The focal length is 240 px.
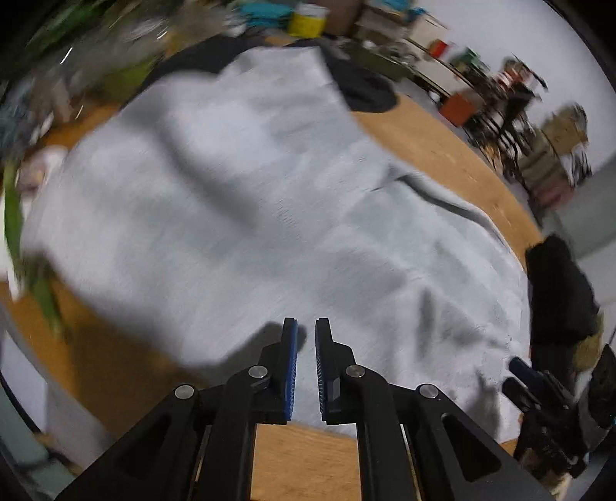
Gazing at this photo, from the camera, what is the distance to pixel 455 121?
143.6cm
